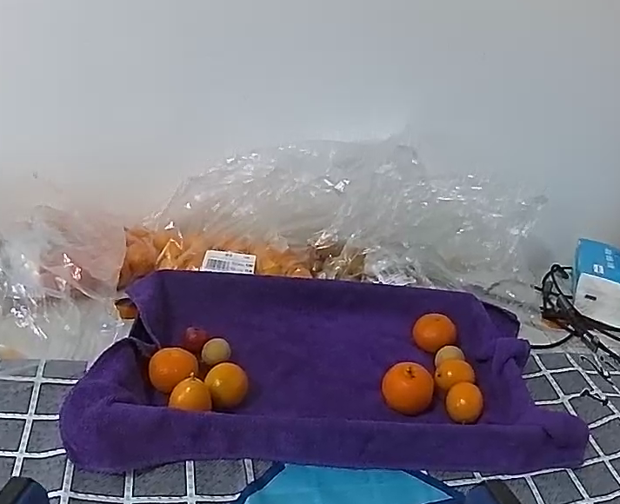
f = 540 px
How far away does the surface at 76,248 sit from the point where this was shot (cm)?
Approx. 49.4 cm.
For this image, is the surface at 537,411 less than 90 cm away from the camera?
Yes.
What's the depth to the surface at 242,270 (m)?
Approx. 0.554 m.
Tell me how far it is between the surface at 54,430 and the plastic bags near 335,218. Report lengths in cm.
Approx. 38.5 cm.
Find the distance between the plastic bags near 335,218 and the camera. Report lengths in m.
Approx. 0.617 m.
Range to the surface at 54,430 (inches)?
Approx. 13.7 in.
